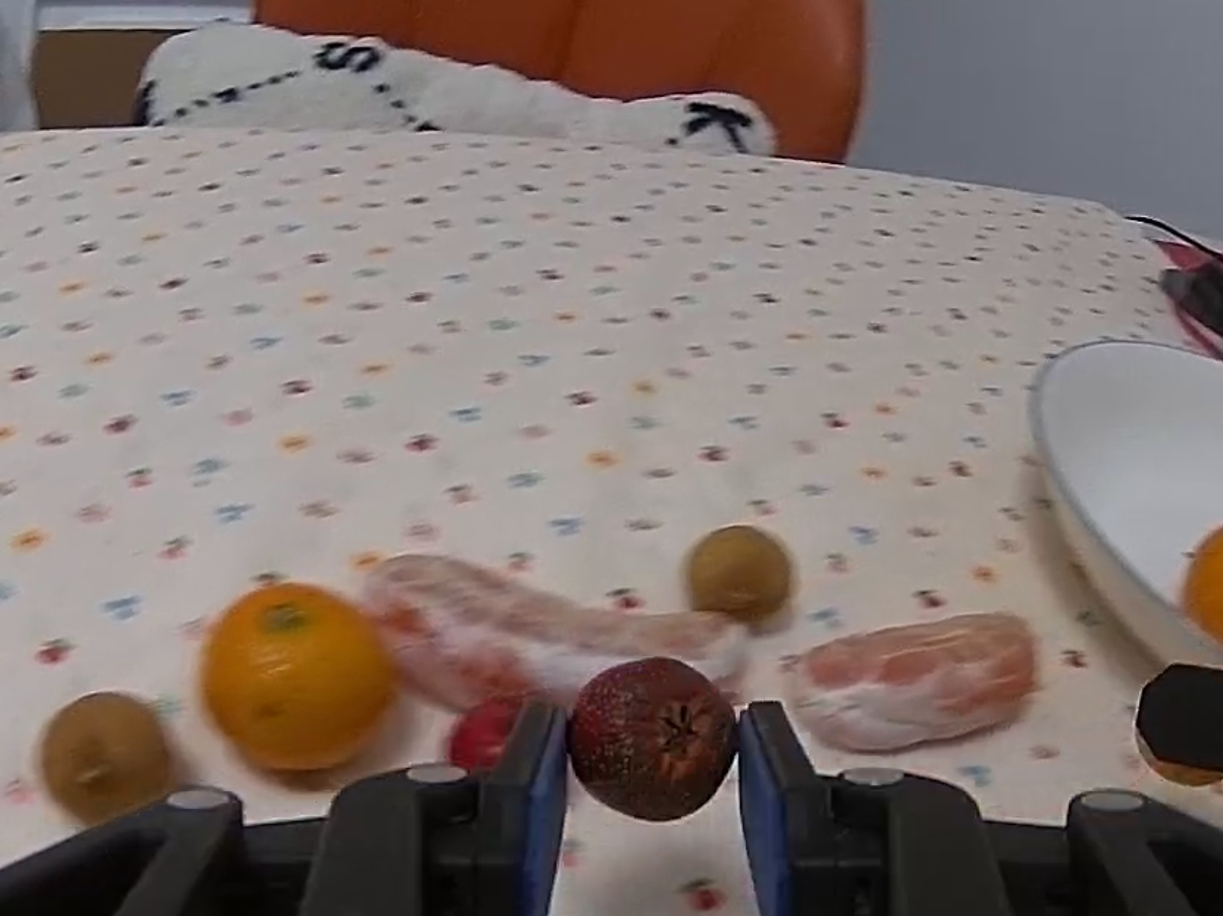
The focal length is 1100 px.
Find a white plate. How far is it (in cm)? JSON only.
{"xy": [1163, 445], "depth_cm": 37.5}
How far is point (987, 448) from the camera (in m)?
0.374
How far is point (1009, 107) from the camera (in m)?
1.447
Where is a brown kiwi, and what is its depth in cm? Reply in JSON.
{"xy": [102, 743], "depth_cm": 17.9}
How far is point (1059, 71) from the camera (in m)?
1.347
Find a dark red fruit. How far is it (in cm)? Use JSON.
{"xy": [649, 722], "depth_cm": 14.5}
